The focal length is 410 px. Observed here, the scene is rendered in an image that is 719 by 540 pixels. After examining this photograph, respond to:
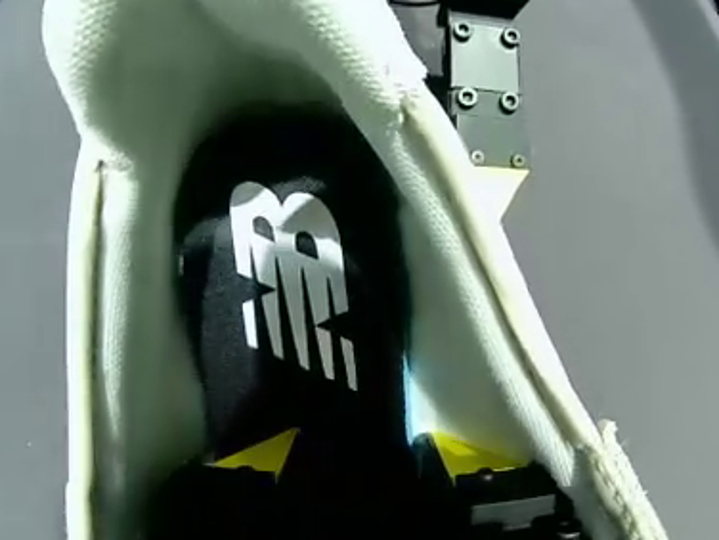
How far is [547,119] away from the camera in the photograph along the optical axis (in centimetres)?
16.1

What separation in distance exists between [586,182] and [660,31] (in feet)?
0.521

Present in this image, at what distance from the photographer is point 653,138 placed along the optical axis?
165mm

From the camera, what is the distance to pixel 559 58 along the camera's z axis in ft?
0.549

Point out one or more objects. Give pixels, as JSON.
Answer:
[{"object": "white collar", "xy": [264, 0]}, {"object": "black insole", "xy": [291, 288]}]

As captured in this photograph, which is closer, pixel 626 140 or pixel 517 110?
pixel 517 110

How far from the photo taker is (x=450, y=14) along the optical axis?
0.096 metres

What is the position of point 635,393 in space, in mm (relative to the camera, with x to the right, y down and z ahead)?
(124, 55, 146)

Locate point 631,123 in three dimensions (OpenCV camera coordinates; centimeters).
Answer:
(13.9, -7.8, 16.5)

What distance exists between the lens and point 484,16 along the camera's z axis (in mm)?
96

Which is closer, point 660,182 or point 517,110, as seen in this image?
point 517,110

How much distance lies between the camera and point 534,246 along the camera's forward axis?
0.501ft

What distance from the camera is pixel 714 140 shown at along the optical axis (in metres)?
0.169

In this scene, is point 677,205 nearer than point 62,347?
No

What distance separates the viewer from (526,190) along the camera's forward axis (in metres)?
0.156

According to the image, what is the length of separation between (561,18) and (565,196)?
11.2 cm

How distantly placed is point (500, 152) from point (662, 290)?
0.422 feet

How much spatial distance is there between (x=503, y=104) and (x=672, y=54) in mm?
208
